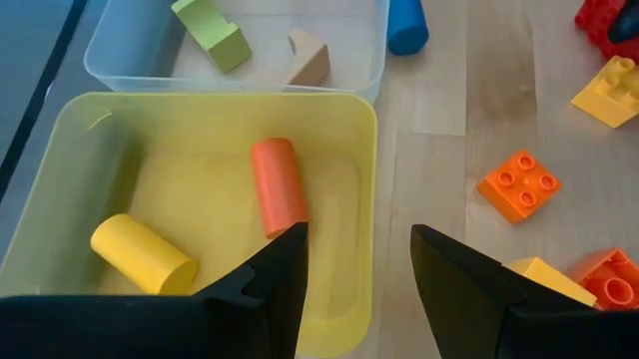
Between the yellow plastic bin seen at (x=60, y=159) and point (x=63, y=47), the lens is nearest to the yellow plastic bin seen at (x=60, y=159).
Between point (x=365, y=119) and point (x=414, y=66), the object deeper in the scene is point (x=414, y=66).
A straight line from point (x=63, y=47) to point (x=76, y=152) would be 69.6 inches long.
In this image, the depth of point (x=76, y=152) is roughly 7.8 inches.
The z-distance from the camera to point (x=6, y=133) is 53.6 inches.
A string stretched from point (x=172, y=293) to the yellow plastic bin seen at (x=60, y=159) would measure 4.1 inches.
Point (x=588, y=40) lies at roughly 9.3 inches from the camera.
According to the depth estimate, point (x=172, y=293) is 7.8 inches from the camera.
